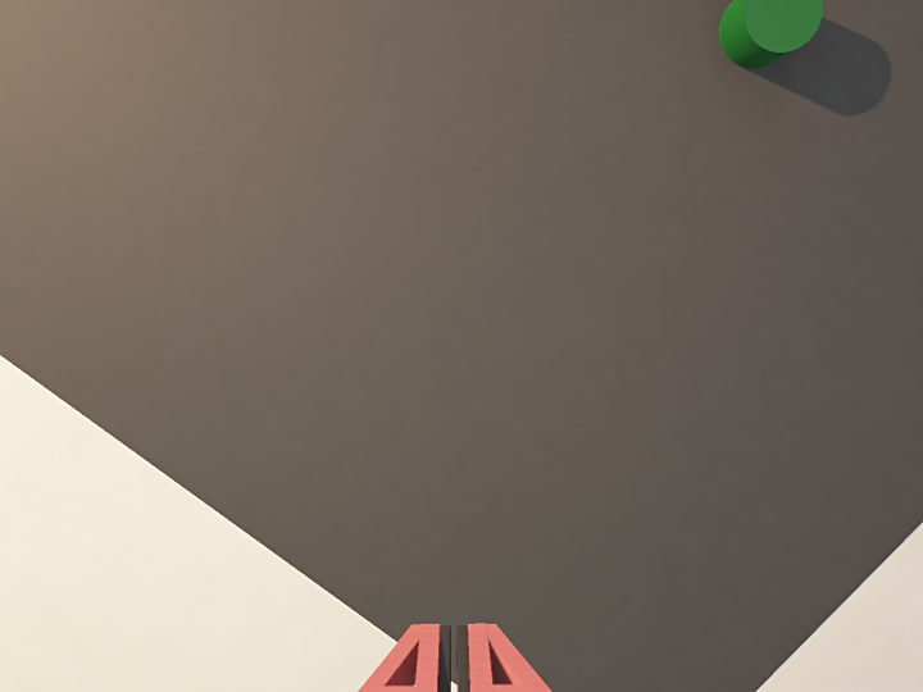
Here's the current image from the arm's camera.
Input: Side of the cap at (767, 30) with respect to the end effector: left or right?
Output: Right, I think.
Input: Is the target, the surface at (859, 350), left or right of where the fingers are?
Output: Right, that's it.
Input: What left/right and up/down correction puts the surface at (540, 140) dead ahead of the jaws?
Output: It needs 2.9 cm to the right and 10.1 cm up.
